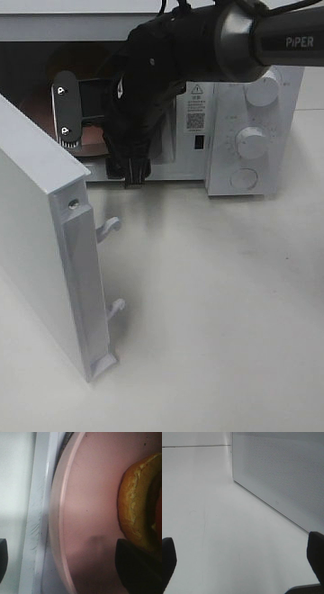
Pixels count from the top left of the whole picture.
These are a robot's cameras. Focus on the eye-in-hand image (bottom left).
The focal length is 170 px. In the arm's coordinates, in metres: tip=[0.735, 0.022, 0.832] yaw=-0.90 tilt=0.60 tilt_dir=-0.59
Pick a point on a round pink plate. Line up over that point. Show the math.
Round pink plate: pixel (89, 516)
Going straight down, the gripper lands at: (45, 539)
Offset right in the picture ≈ 0.048 m
Offset up in the picture ≈ 0.014 m
Picture right, in the arm's axes = (cos(yaw), sin(yaw)) = (cos(-0.90), sin(-0.90)) = (0.622, -0.783)
Picture up, in the arm's axes = (-sin(yaw), cos(yaw)) = (0.783, 0.622)
Move = offset right × picture right + offset up × picture up = 0.048 × (0.622, -0.783) + 0.014 × (0.783, 0.622) = (0.041, -0.029) m
New position = tip + move = (0.735, 0.022) + (0.041, -0.029) = (0.776, -0.007) m
Length of the move = √(0.041² + (-0.029)²) = 0.050 m
Lined up already (within 0.02 m)? 0.050 ≥ 0.02, so no
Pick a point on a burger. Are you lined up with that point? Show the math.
Burger: pixel (133, 499)
Going straight down, the gripper lands at: (45, 539)
Offset right in the picture ≈ 0.093 m
Offset up in the picture ≈ 0.029 m
Picture right, in the arm's axes = (cos(yaw), sin(yaw)) = (cos(-0.90), sin(-0.90)) = (0.622, -0.783)
Picture up, in the arm's axes = (-sin(yaw), cos(yaw)) = (0.783, 0.622)
Move = offset right × picture right + offset up × picture up = 0.093 × (0.622, -0.783) + 0.029 × (0.783, 0.622) = (0.081, -0.055) m
New position = tip + move = (0.735, 0.022) + (0.081, -0.055) = (0.816, -0.033) m
Length of the move = √(0.081² + (-0.055)²) = 0.098 m
Lined up (within 0.02 m)? 0.098 ≥ 0.02, so no
